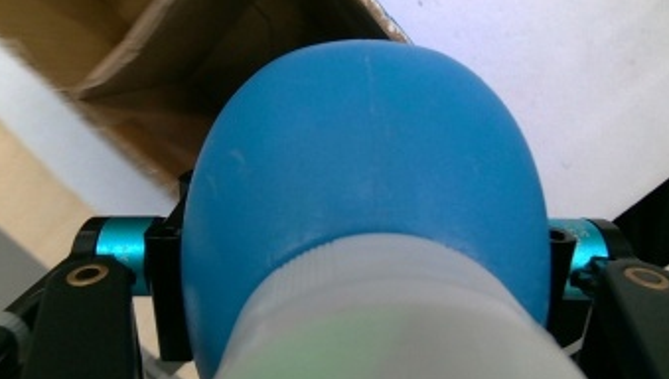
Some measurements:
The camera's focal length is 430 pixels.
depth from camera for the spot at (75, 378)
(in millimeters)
58
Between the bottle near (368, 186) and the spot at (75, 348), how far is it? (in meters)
0.055
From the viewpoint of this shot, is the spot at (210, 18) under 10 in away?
Yes.
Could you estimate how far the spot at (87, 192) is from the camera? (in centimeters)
32.0
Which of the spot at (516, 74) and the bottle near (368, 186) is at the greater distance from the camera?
spot at (516, 74)
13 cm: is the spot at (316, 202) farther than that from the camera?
No.
